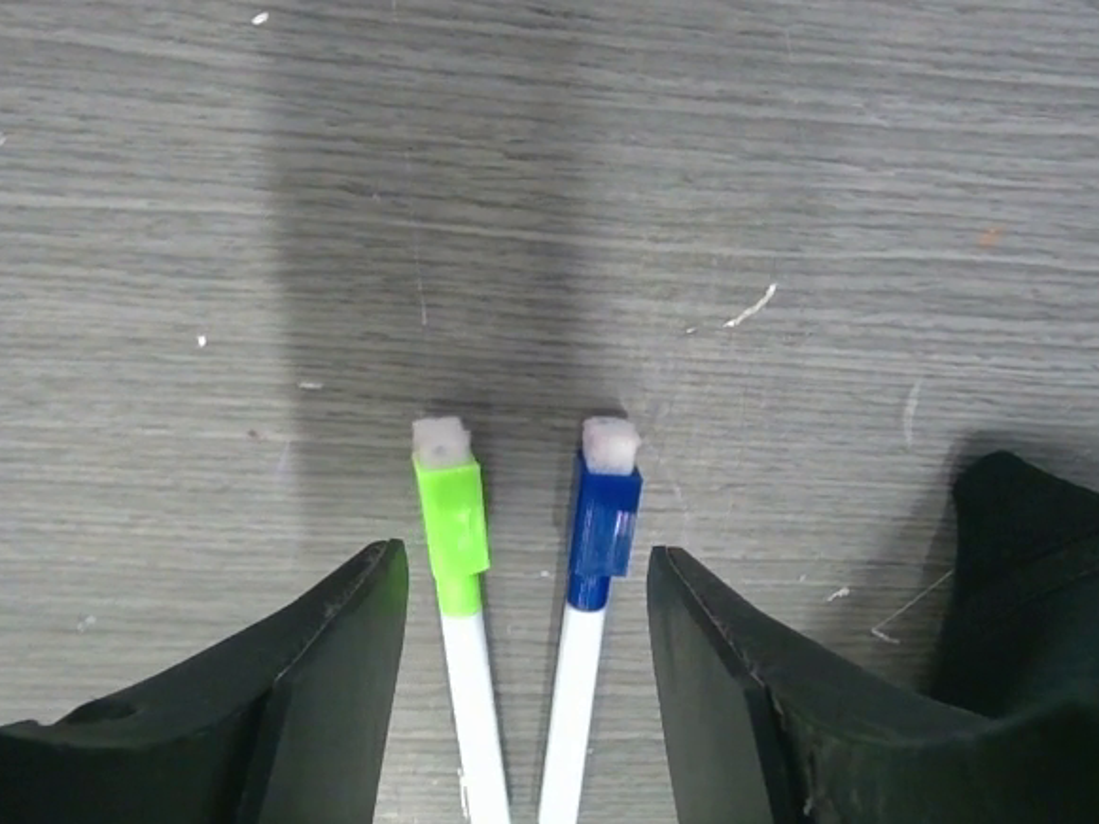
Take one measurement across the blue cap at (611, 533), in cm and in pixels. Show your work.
Physical size ≈ 1.2 cm
Endpoints: (572, 530), (633, 535)
Size in the image = √((633 − 572)² + (535 − 530)²) = 61 px
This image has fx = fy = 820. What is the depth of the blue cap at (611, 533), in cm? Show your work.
Distance = focal length × physical size / size in the image = 820 × 1.2 / 61 = 16.1 cm
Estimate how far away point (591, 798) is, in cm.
20.8
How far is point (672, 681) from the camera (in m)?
0.123
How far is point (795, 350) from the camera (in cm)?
16.5
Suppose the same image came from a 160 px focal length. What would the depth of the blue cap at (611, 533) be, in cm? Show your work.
Distance = focal length × physical size / size in the image = 160 × 1.2 / 61 = 3.1 cm
